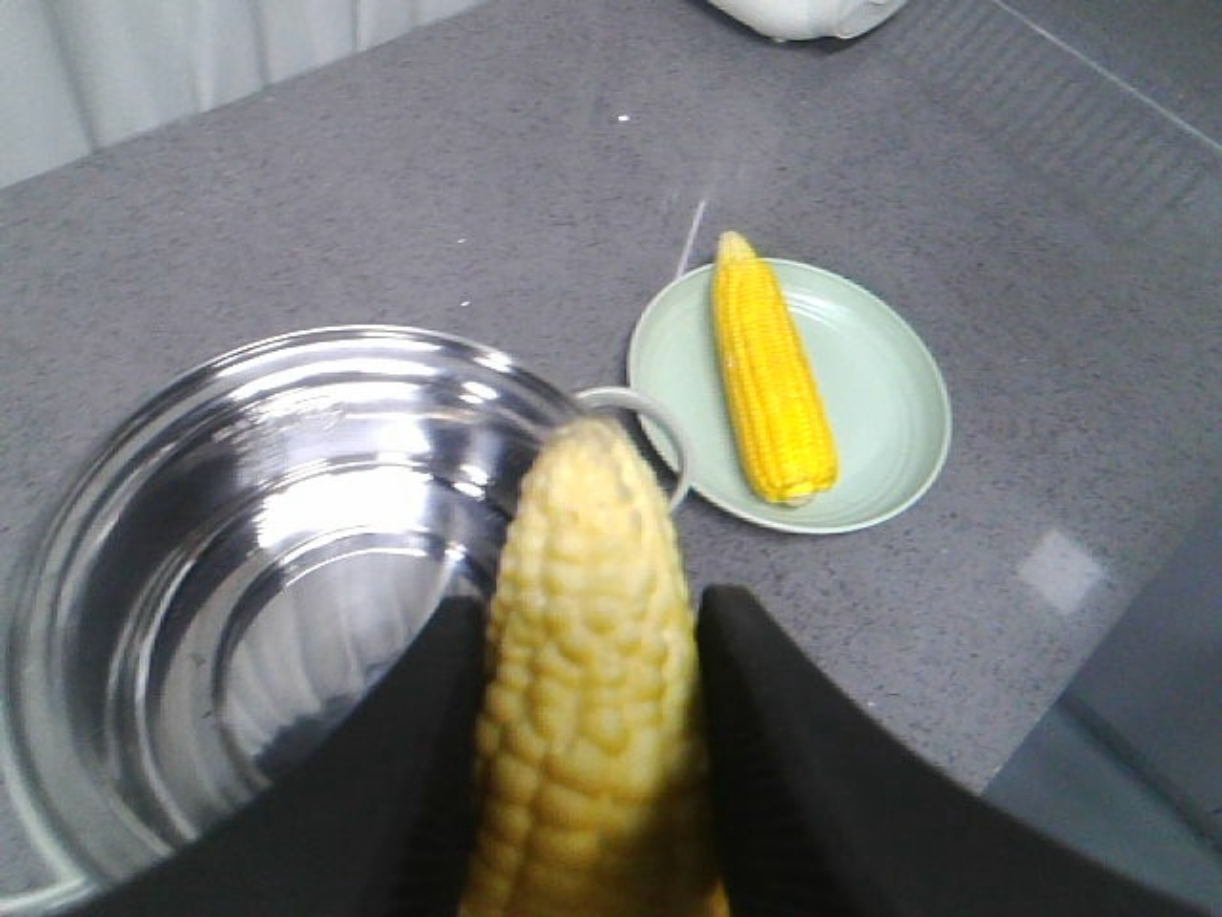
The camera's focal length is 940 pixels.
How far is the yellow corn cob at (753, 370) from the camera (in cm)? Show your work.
Real size ≈ 4.8 cm
Endpoints: (723, 378), (806, 357)
Size in pixels = √((806 − 723)² + (378 − 357)²) = 86 px
Depth = focal length × real size ÷ size in pixels = 940 × 4.8 ÷ 86 = 52.5 cm
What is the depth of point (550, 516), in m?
0.115
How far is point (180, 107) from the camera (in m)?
0.631
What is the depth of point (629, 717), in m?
0.105
